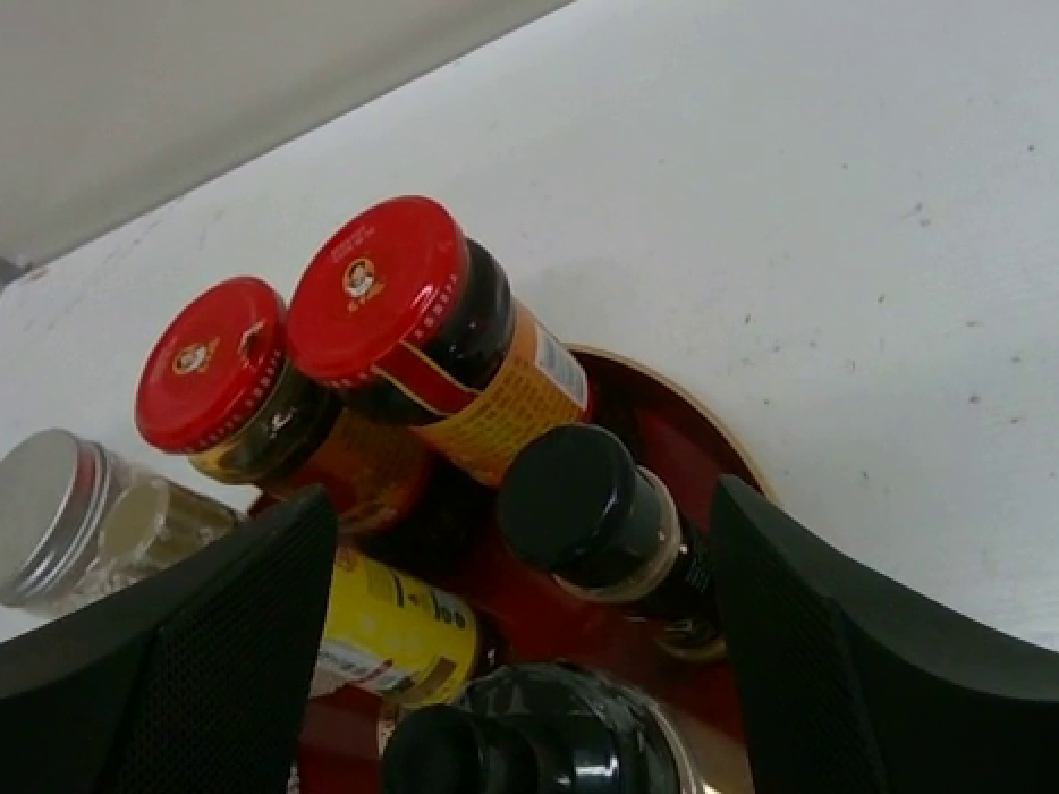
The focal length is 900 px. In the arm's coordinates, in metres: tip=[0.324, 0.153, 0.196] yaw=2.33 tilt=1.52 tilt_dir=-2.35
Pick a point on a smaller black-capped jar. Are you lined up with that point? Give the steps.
Smaller black-capped jar: at (583, 513)
Where the gripper would land if lowered vertically: (840, 738)
Gap right in the image ≈ -0.025 m
Gap up in the image ≈ 0.033 m
Image right, in the arm's axes = (cos(yaw), sin(yaw)) = (cos(2.33), sin(2.33)) = (-0.688, 0.725)
Image up, in the arm's axes = (-sin(yaw), cos(yaw)) = (-0.725, -0.688)
Move = gap right · image right + gap up · image up = -0.025 · (-0.688, 0.725) + 0.033 · (-0.725, -0.688) = (-0.007, -0.041) m
Goal = tip + move = (0.324, 0.153) + (-0.007, -0.041) = (0.317, 0.112) m
Length of the move = √((-0.007)² + (-0.041)²) = 0.042 m
Lined up (within 0.02 m)? 0.042 ≥ 0.02, so no
